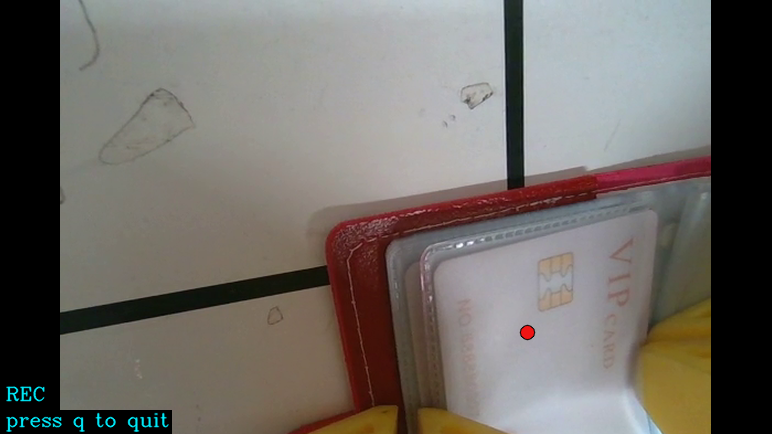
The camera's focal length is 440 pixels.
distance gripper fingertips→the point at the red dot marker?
around 3.2 centimeters

